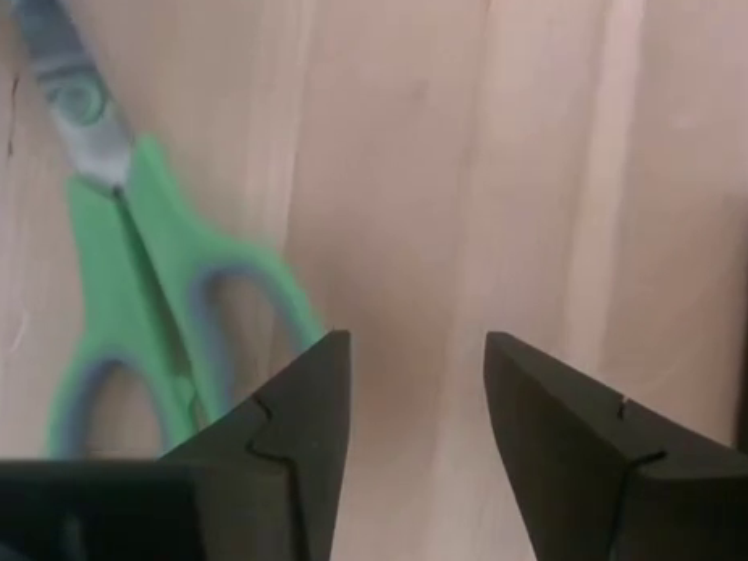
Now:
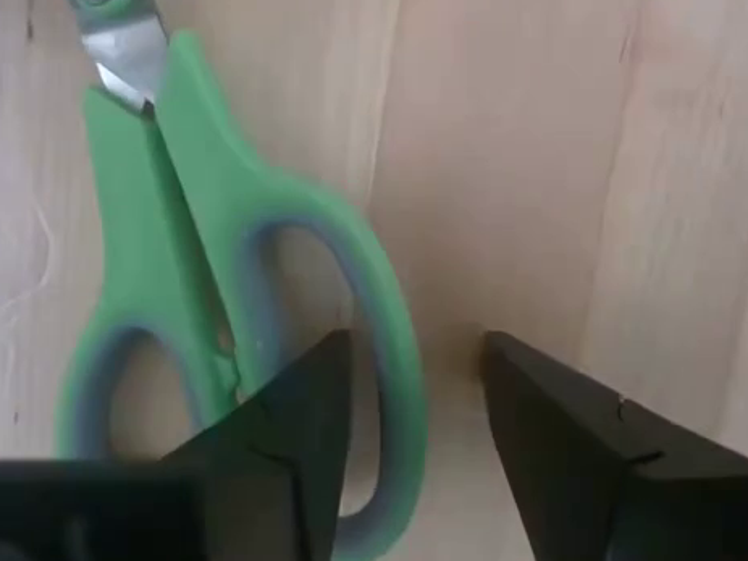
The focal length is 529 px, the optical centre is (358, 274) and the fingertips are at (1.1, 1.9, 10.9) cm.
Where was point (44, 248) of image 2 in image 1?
[17, 321]
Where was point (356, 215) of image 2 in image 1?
[279, 262]
